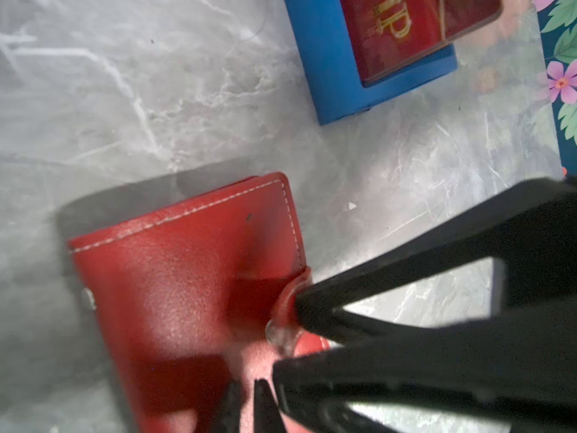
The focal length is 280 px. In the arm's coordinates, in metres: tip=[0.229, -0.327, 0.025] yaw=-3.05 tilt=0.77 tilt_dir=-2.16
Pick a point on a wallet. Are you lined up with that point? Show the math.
Wallet: pixel (191, 284)
Going straight down, the gripper lands at: (223, 380)
Offset right in the picture ≈ -0.020 m
Offset up in the picture ≈ 0.036 m
Picture right, in the arm's axes = (cos(yaw), sin(yaw)) = (cos(-3.05), sin(-3.05)) = (-0.996, -0.091)
Picture up, in the arm's axes = (-sin(yaw), cos(yaw)) = (0.091, -0.996)
Move = offset right · picture right + offset up · picture up = -0.020 · (-0.996, -0.091) + 0.036 · (0.091, -0.996) = (0.023, -0.034) m
Goal = tip + move = (0.229, -0.327) + (0.023, -0.034) = (0.252, -0.361) m
Distance to move = √(0.023² + (-0.034)²) = 0.041 m
Lined up (within 0.02 m)? 0.041 ≥ 0.02, so no
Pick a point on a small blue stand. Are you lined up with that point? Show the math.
Small blue stand: pixel (325, 64)
Going straight down, the gripper lands at: (223, 380)
Offset right in the picture ≈ 0.043 m
Offset up in the picture ≈ 0.128 m
Picture right, in the arm's axes = (cos(yaw), sin(yaw)) = (cos(-3.05), sin(-3.05)) = (-0.996, -0.091)
Picture up, in the arm's axes = (-sin(yaw), cos(yaw)) = (0.091, -0.996)
Move = offset right · picture right + offset up · picture up = 0.043 · (-0.996, -0.091) + 0.128 · (0.091, -0.996) = (-0.031, -0.131) m
Goal = tip + move = (0.229, -0.327) + (-0.031, -0.131) = (0.198, -0.458) m
Distance to move = √((-0.031)² + (-0.131)²) = 0.135 m
Lined up (within 0.02 m)? 0.135 ≥ 0.02, so no
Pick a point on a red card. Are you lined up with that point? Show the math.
Red card: pixel (423, 15)
Going straight down, the gripper lands at: (223, 380)
Offset right in the picture ≈ 0.070 m
Offset up in the picture ≈ 0.139 m
Picture right, in the arm's axes = (cos(yaw), sin(yaw)) = (cos(-3.05), sin(-3.05)) = (-0.996, -0.091)
Picture up, in the arm's axes = (-sin(yaw), cos(yaw)) = (0.091, -0.996)
Move = offset right · picture right + offset up · picture up = 0.070 · (-0.996, -0.091) + 0.139 · (0.091, -0.996) = (-0.057, -0.145) m
Goal = tip + move = (0.229, -0.327) + (-0.057, -0.145) = (0.172, -0.472) m
Distance to move = √((-0.057)² + (-0.145)²) = 0.156 m
Lined up (within 0.02 m)? 0.156 ≥ 0.02, so no
